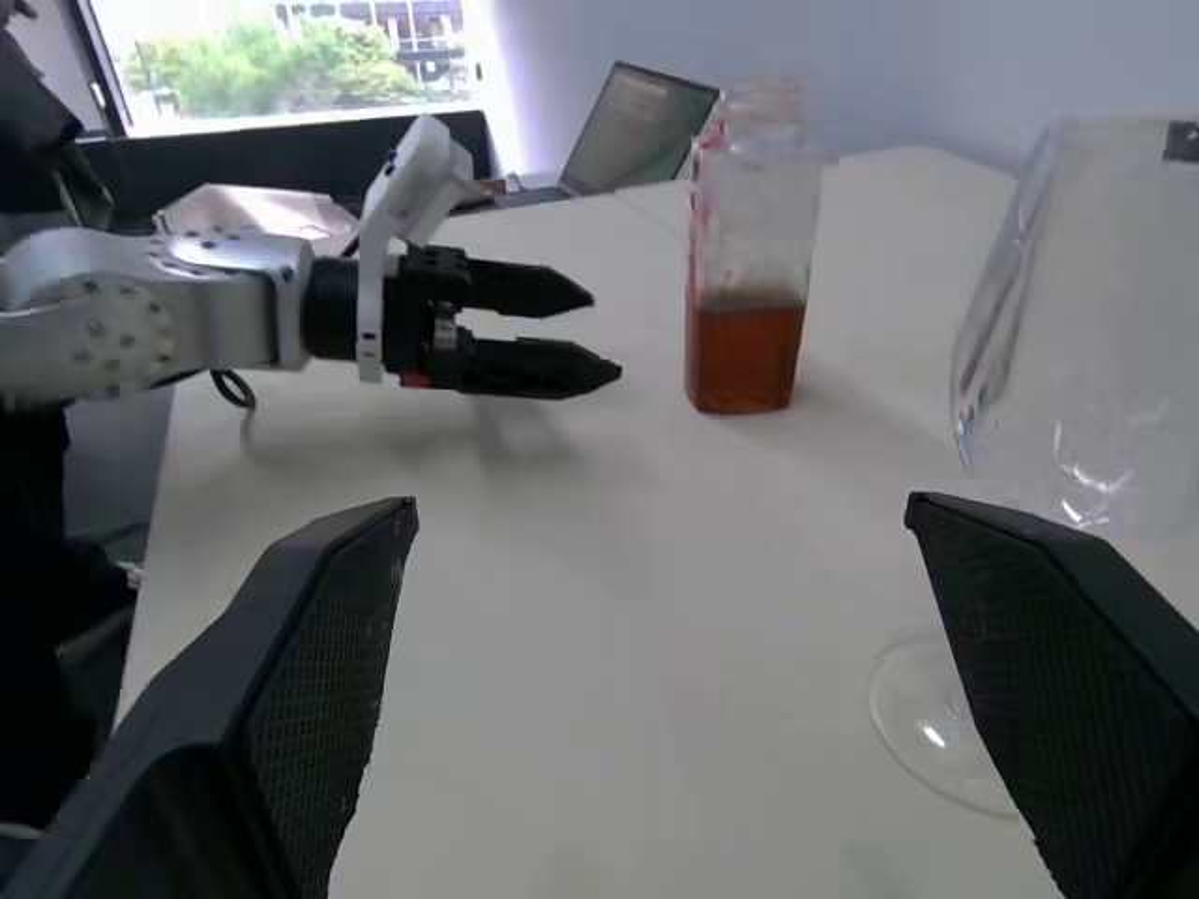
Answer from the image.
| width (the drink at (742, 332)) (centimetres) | 6 |
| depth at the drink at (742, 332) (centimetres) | 39 |
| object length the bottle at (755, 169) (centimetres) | 17 |
